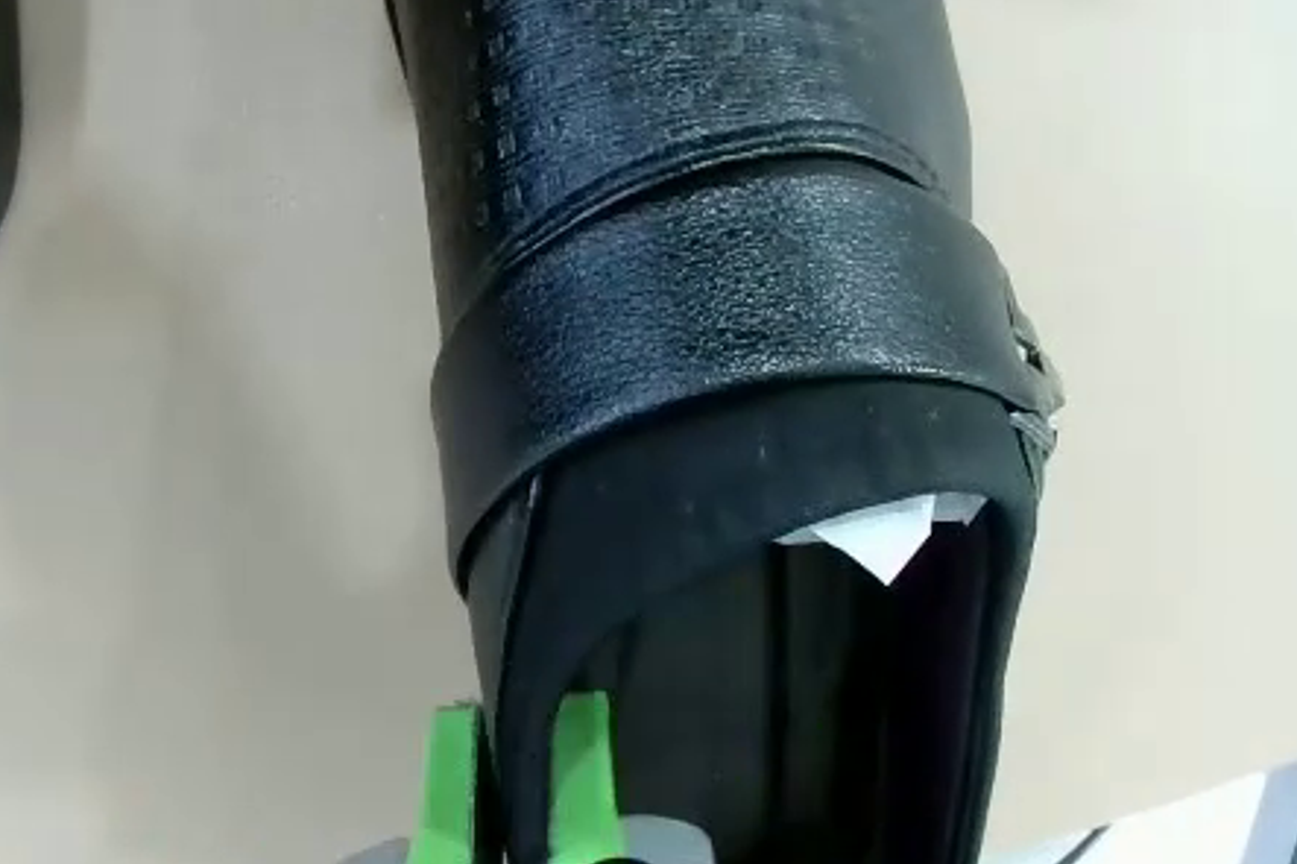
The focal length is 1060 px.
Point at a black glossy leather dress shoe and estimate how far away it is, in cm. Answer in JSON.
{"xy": [739, 329], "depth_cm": 9.7}
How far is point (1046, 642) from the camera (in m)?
0.217
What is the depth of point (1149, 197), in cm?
18.5
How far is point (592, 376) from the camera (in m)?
0.101
